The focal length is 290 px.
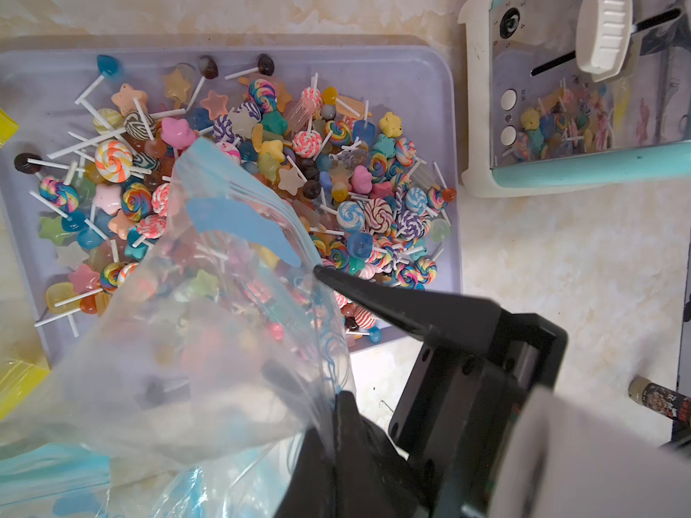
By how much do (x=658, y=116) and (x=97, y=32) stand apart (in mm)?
381

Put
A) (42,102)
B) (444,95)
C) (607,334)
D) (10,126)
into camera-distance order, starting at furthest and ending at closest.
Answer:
(607,334) > (444,95) > (42,102) > (10,126)

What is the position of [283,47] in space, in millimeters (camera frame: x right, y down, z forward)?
(-52, -166, 235)

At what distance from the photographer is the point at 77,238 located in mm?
210

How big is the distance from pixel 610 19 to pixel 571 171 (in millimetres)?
92

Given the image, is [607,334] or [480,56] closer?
[480,56]

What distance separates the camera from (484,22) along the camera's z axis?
0.262m

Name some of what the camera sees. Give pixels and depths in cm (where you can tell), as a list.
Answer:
- lavender tray (447, 134): 30.0 cm
- clear ziploc bag (204, 336)

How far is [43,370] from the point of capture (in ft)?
0.670

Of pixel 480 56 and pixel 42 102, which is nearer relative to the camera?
pixel 42 102

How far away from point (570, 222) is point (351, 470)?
0.425 metres

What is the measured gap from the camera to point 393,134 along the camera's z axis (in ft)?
0.895

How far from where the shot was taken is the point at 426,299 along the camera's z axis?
0.409ft

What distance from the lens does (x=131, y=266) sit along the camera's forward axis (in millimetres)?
212

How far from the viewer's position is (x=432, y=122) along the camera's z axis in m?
0.293

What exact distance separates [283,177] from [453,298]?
16.0 centimetres

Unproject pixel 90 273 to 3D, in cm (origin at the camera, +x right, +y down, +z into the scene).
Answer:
(-19.9, 1.1, 21.5)

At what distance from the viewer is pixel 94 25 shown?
19.7 centimetres
